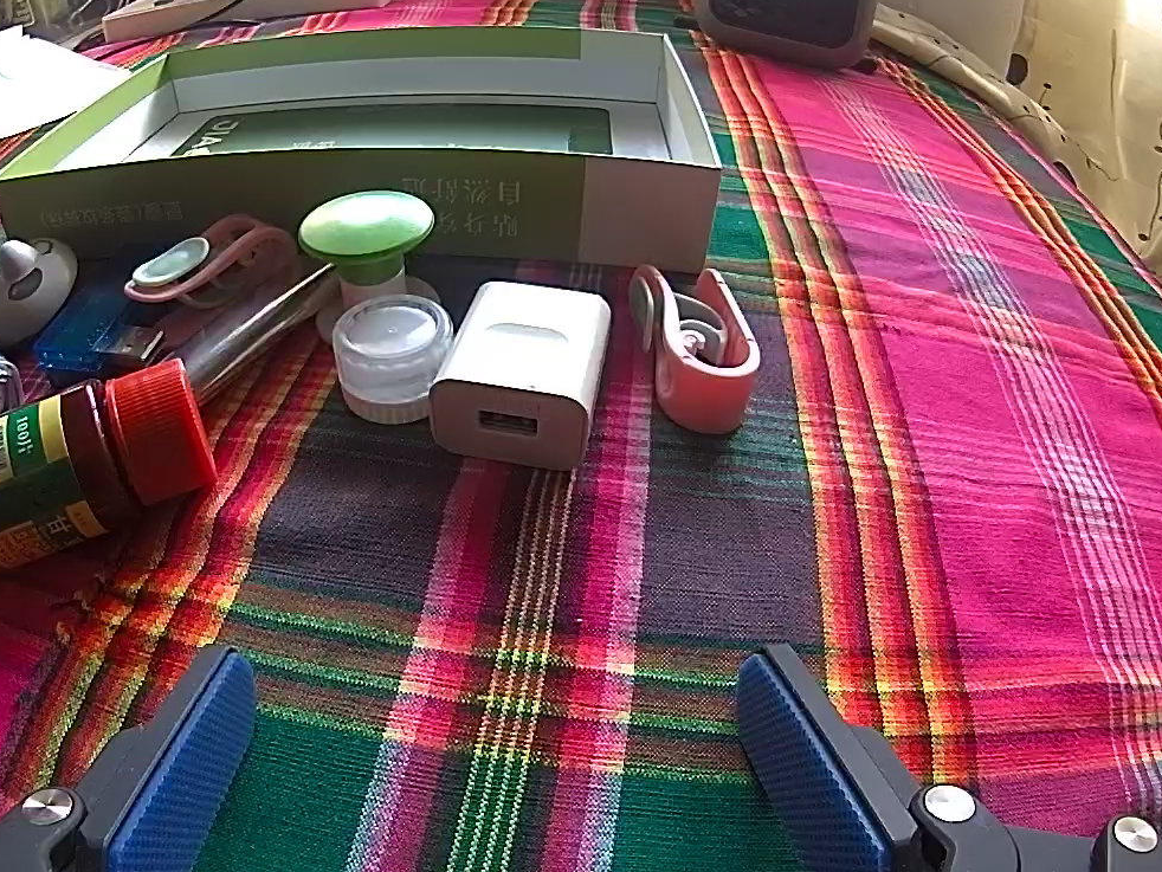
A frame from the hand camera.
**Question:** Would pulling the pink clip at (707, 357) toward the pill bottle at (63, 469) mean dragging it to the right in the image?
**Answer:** no

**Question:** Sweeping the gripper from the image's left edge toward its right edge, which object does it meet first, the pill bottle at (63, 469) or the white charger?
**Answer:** the pill bottle

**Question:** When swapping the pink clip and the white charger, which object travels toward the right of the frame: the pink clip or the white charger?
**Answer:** the white charger

